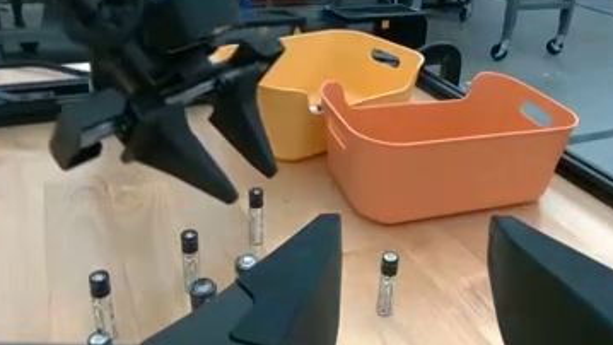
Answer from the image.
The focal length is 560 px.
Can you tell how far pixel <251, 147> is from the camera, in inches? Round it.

16 inches.

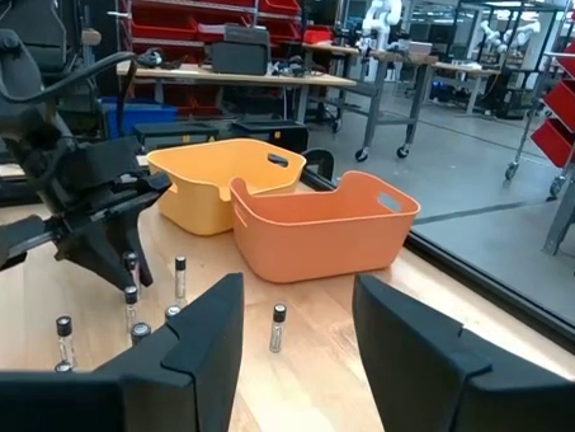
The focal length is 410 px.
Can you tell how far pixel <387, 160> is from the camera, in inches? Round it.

159 inches.

